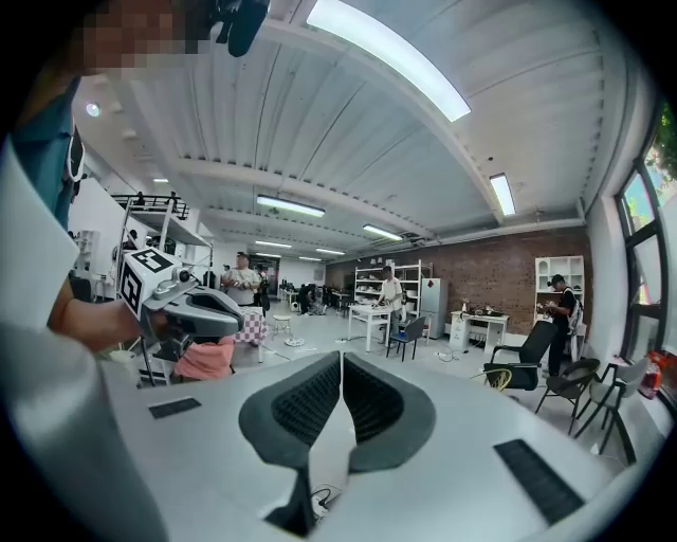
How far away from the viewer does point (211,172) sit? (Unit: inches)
Approx. 76.5in
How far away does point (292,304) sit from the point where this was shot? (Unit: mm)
Approx. 6710mm
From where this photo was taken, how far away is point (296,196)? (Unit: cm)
Approx. 319.8cm
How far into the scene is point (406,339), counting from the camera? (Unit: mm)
Approx. 2584mm
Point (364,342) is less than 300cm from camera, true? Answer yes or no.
No
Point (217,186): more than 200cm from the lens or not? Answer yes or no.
Yes
